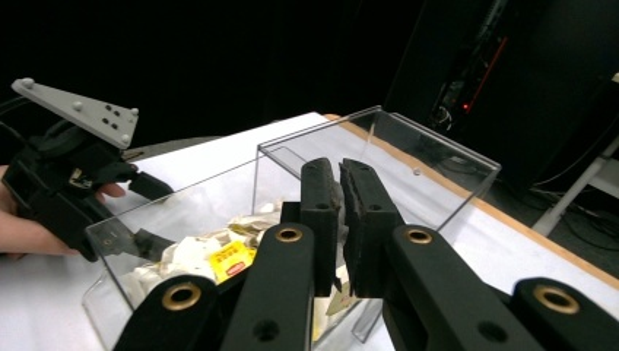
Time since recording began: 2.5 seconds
Estimate depth: the spot at pixel (552, 27). (Unit: millimeters) 1332
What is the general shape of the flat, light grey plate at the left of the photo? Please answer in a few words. Roughly triangular
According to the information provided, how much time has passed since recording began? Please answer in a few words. 2.5 seconds
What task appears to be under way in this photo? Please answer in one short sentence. A gripper appears to be handling items in a clear container.
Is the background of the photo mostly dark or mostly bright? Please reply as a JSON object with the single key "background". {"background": "dark"}
